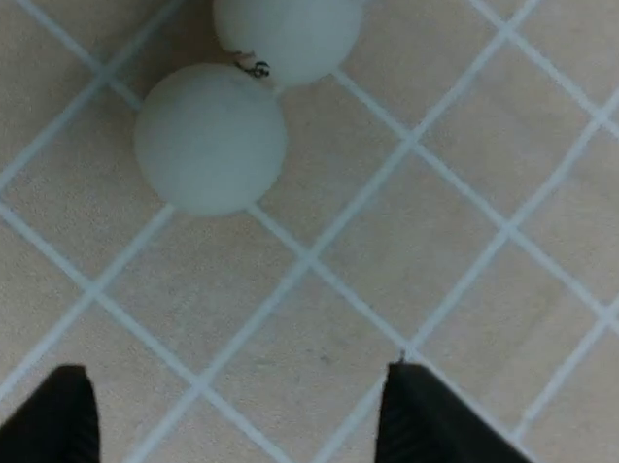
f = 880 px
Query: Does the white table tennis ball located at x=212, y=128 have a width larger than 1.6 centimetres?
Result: Yep.
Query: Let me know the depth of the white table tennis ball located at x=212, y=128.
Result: 214 millimetres or so.
